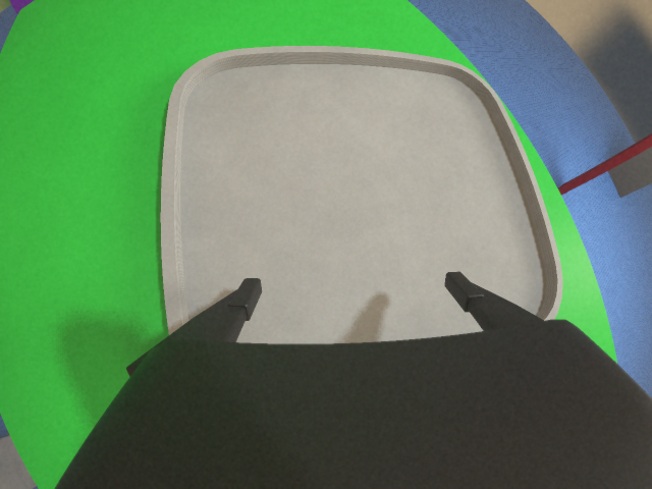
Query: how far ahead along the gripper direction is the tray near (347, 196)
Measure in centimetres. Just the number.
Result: 5.7
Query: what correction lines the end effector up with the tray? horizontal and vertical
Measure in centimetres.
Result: left: 0.0, up: 2.9
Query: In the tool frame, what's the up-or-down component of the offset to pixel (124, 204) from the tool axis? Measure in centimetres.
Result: up: 3.2
